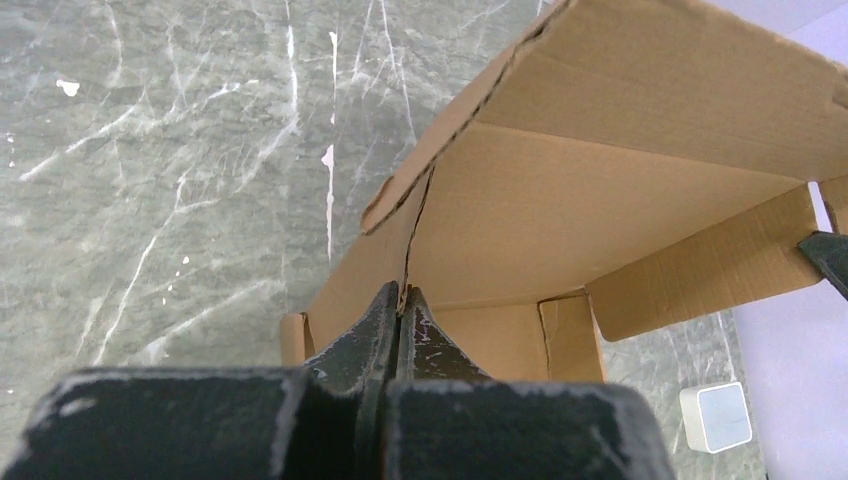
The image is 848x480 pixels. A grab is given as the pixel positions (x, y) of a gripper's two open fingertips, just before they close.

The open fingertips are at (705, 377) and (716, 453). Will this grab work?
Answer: Yes

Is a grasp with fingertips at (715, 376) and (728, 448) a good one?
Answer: Yes

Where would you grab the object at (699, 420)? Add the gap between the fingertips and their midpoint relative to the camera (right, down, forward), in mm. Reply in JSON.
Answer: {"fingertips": [[703, 380], [704, 456]], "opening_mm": 90, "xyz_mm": [345, 214, 524]}

